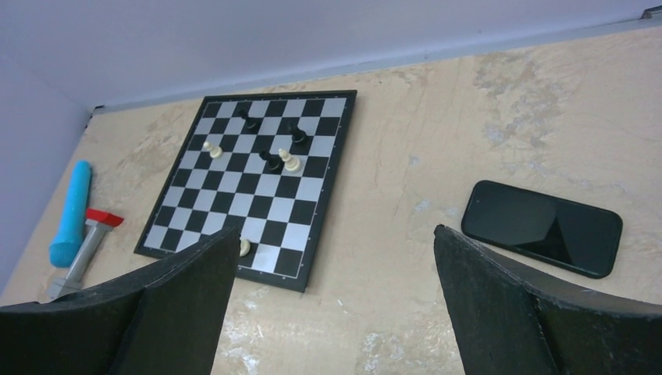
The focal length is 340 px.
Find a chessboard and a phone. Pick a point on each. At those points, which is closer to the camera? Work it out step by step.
Chessboard: at (224, 191), depth ≈ 53.4 cm
Phone: at (559, 230), depth ≈ 36.5 cm
Compare the depths: 36.5 < 53.4
Closer: phone
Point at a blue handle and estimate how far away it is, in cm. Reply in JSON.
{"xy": [65, 245], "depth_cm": 57.8}
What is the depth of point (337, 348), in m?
0.400
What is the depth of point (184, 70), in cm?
67.3
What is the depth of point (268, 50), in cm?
60.2
